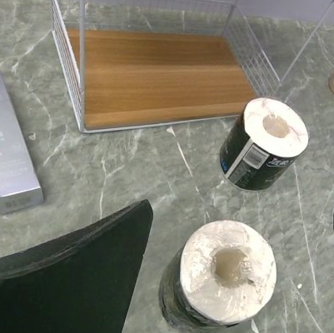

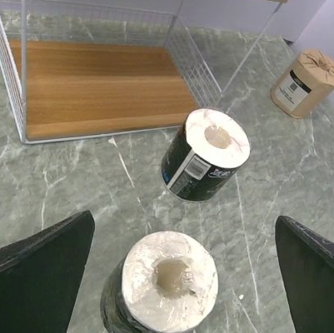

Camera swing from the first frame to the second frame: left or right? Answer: right
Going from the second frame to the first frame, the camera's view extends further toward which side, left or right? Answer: left
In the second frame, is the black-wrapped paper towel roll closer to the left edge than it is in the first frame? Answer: yes
